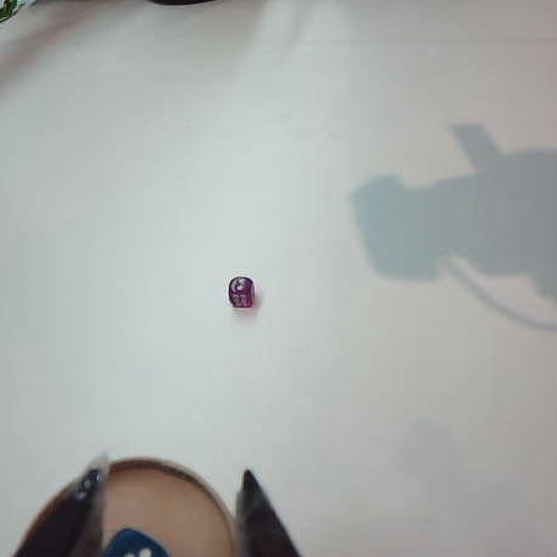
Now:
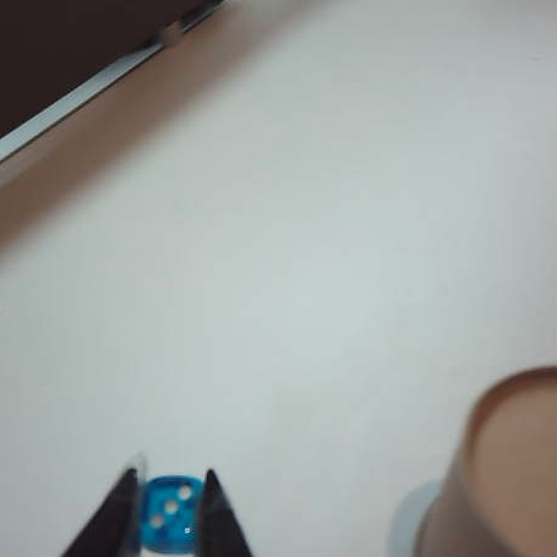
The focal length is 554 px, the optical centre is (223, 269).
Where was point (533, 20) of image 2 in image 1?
[187, 89]
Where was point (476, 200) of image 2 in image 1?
[145, 262]
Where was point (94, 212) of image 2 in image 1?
out of view
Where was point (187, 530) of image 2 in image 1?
moved
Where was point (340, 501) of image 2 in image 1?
out of view
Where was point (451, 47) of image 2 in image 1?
[121, 120]
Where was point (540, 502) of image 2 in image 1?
out of view
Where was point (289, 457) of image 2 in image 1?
out of view
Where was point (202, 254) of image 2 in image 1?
out of view
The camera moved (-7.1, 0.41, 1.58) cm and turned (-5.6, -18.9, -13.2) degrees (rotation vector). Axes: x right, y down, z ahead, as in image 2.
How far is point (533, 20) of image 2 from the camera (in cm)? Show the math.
Match in image 1: (187, 89)
Lens distortion: small
With the camera's turn undone = (187, 89) rotated by (5.6, 18.9, 13.2) degrees = (428, 35)
Disparity in x = 428 - 533 = -105 px
Pixels from centre = 428 - 223 = 205 px
Depth = (focal length * move right - pixels from centre * move ahead) / disparity = (554 * (-7.1) - 205 * 1.58) / (-105) = (-3933.4 - 323.9) / (-105) = -4257.3 / (-105) = 40.5 cm
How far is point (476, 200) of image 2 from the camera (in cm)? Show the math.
Match in image 1: (145, 262)
Lens distortion: small
With the camera's turn undone = (145, 262) rotated by (5.6, 18.9, 13.2) degrees = (338, 211)
Disparity in x = 338 - 476 = -138 px
Pixels from centre = 338 - 223 = 115 px
Depth = (focal length * move right - pixels from centre * move ahead) / disparity = (554 * (-7.1) - 115 * 1.58) / (-138) = (-3933.4 - 181.7) / (-138) = -4115.1 / (-138) = 29.8 cm
